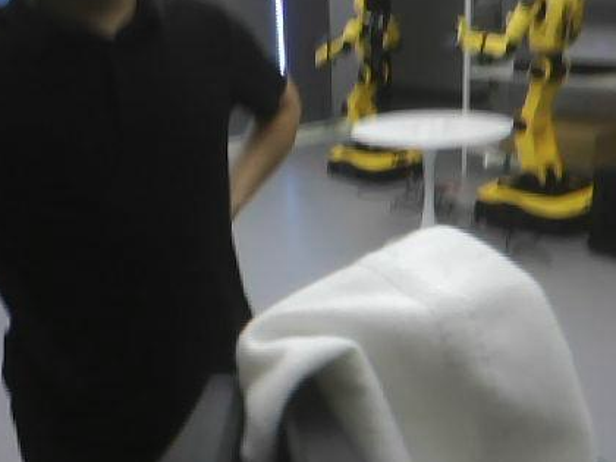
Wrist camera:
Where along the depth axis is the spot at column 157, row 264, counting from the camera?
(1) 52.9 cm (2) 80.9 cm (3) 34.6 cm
(2) 80.9 cm
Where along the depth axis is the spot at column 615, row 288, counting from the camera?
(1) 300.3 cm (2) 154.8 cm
(1) 300.3 cm
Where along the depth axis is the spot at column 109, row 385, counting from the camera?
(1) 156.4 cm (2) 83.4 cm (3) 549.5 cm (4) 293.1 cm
(2) 83.4 cm
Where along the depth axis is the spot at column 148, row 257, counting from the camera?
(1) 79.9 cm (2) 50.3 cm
(1) 79.9 cm
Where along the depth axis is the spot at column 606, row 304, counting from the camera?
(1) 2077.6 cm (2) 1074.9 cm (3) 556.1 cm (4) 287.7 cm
(4) 287.7 cm
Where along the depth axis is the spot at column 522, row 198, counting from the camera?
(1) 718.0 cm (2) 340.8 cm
(2) 340.8 cm
